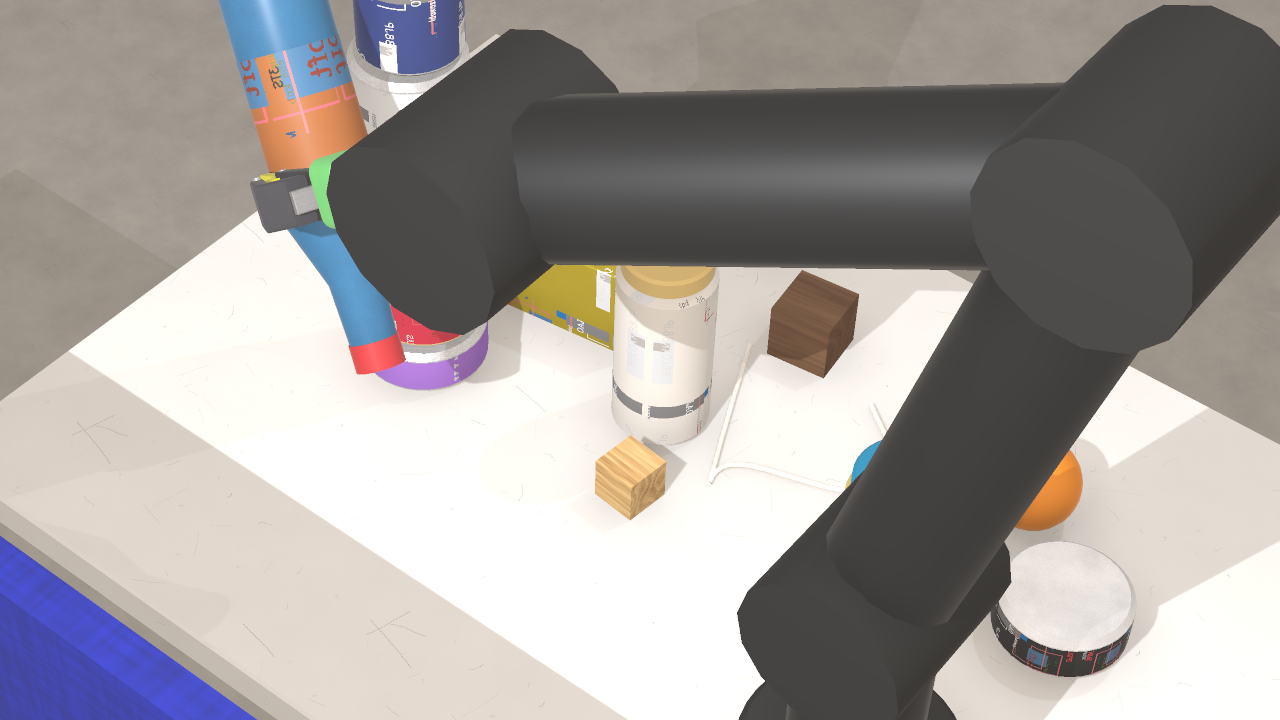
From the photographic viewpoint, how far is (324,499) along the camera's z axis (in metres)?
1.525

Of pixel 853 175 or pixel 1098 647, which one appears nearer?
pixel 853 175

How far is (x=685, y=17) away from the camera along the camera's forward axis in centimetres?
309.6

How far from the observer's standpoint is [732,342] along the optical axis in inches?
64.33

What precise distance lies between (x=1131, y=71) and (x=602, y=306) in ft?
2.266

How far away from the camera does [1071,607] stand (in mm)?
1438

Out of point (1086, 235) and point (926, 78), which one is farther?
point (926, 78)

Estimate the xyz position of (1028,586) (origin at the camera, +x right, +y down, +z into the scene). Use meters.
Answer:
(0.236, 0.137, 1.448)

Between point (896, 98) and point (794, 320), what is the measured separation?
59.4cm

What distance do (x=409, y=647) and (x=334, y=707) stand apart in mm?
61

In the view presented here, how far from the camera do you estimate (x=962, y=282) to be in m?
1.682

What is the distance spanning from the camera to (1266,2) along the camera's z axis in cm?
315.5

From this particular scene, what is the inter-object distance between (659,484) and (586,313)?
151 millimetres

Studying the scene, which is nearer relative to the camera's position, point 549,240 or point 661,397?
point 549,240

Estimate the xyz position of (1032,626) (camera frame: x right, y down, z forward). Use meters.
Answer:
(0.235, 0.159, 1.427)

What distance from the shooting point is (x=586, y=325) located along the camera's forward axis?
1.621 meters

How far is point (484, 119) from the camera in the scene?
1071 mm
